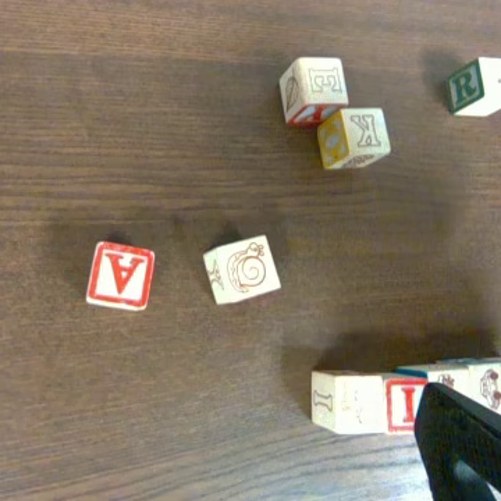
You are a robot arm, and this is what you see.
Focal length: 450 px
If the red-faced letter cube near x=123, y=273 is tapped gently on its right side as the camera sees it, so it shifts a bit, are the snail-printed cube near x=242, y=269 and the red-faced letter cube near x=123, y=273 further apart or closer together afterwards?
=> further apart
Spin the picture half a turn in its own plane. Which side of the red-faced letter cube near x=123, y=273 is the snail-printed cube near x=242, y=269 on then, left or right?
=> left
